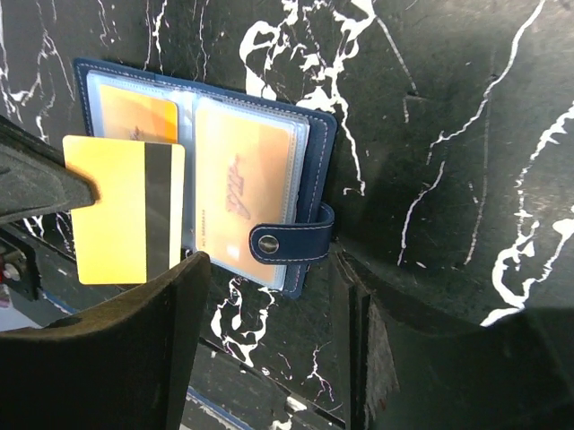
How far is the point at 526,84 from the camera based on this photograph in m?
0.12

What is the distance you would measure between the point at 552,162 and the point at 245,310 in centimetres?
18.1

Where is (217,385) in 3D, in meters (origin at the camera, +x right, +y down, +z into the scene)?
(-0.057, 0.136, 0.284)

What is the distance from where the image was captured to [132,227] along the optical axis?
0.606ft

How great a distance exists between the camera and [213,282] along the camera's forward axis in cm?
23.5

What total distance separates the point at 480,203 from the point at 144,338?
134 mm

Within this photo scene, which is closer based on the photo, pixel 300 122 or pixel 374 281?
pixel 374 281

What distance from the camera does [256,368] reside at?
0.823 feet

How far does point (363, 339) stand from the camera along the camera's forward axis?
94 millimetres

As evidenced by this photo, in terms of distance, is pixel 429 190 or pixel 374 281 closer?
pixel 374 281

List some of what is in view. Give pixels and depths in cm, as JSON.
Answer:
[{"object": "card holder", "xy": [247, 179], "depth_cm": 17.6}]

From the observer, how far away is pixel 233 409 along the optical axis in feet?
0.94

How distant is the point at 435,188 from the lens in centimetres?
15.0

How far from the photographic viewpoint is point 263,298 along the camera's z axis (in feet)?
0.72

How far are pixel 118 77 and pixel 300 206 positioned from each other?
120 millimetres

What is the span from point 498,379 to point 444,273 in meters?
0.13

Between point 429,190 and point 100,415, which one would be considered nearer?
point 100,415

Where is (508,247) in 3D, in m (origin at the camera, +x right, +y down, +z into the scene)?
(0.092, 0.012, 0.146)
